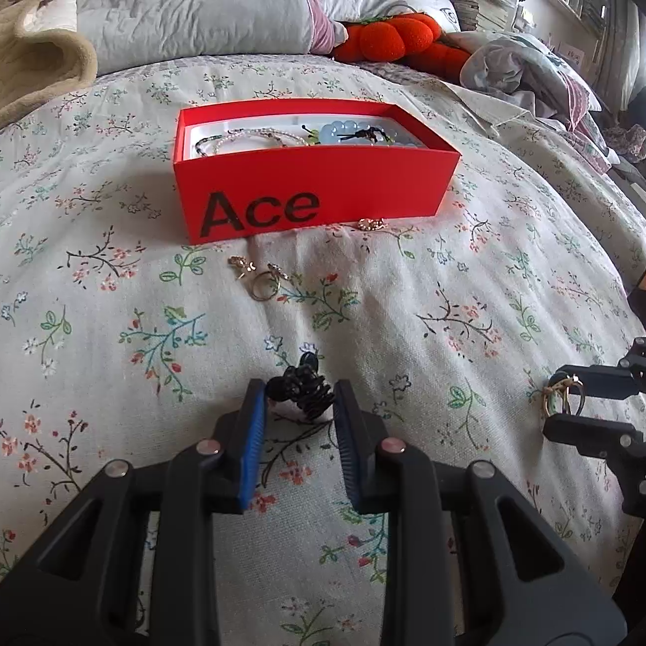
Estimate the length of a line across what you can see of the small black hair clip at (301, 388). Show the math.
Physical size ~ 2.4 cm
Endpoints: (286, 368), (322, 414)
Size in pixels = sqrt((322 - 286)**2 + (414 - 368)**2) = 58 px
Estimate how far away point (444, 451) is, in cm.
10.5
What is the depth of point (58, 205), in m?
0.185
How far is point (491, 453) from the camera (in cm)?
10.2
